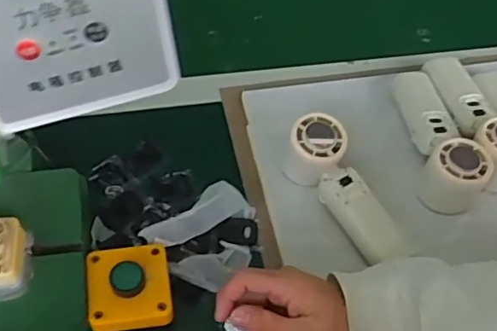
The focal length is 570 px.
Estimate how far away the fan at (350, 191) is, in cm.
54.3
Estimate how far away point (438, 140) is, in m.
0.557
